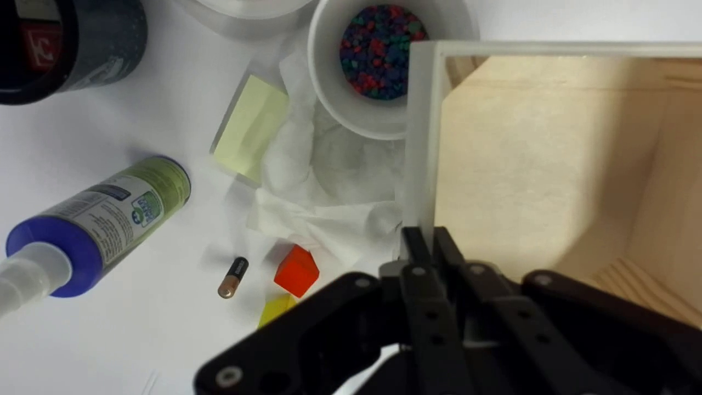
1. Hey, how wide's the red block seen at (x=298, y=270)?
about 0.032m
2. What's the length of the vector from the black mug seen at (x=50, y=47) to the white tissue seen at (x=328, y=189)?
about 0.205m
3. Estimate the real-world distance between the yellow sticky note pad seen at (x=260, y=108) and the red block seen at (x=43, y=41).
about 0.143m
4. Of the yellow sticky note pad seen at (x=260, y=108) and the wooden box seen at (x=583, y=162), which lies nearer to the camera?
the wooden box
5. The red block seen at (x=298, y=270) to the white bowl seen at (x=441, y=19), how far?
about 0.218m
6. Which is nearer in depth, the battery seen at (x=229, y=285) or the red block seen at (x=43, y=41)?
the red block
